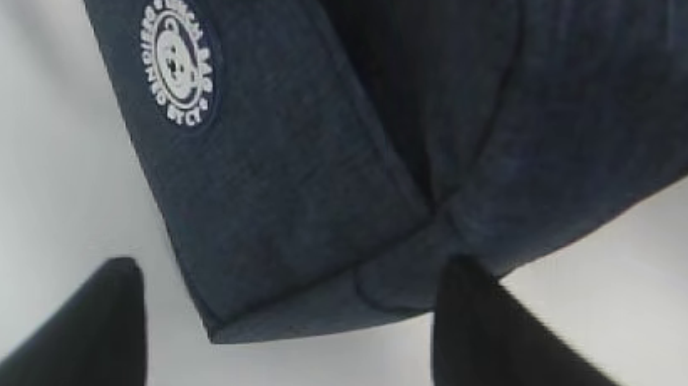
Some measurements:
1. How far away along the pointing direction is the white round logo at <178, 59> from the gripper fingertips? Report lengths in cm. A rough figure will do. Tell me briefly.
That'd be 10 centimetres.
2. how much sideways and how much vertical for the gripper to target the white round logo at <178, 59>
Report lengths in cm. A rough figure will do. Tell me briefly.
Slide 3 centimetres to the left and 1 centimetre up.
